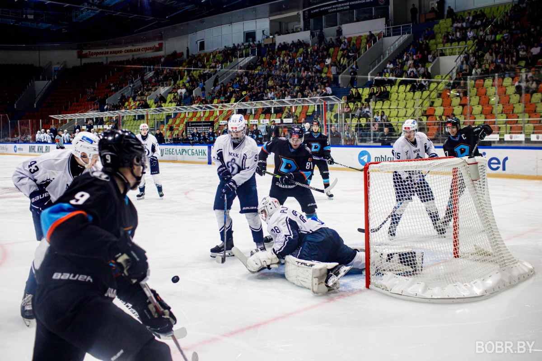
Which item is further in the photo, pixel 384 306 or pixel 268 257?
pixel 268 257

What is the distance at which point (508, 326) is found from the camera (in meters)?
2.87

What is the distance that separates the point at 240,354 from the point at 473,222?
2352mm

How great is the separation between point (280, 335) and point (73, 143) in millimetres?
1768

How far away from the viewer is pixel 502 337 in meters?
2.71

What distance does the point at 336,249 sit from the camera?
3826 mm

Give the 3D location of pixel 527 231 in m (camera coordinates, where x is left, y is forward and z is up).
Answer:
(-2.85, 5.43, -0.56)

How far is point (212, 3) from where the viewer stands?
22406 millimetres

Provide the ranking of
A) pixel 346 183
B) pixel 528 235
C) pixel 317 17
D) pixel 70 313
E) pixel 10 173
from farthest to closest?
pixel 317 17
pixel 10 173
pixel 346 183
pixel 528 235
pixel 70 313

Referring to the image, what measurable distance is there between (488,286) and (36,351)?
293 centimetres

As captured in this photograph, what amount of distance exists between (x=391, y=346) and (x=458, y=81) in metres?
10.4

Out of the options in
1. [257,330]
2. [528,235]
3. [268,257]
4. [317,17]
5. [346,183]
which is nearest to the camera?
[257,330]

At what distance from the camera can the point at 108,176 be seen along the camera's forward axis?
1.67 metres

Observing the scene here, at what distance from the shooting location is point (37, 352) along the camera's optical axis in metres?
1.65

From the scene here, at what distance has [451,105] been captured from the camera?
1159cm

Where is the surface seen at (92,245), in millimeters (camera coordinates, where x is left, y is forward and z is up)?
(561, 1537, -205)

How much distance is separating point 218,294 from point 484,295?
1.86 m

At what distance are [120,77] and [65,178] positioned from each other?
28.7m

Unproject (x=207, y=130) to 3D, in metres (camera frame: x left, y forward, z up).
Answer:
(2.18, 16.80, 1.73)

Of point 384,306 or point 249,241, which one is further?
point 249,241

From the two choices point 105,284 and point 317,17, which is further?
point 317,17

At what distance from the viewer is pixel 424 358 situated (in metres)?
2.49

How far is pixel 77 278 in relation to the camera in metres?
1.61
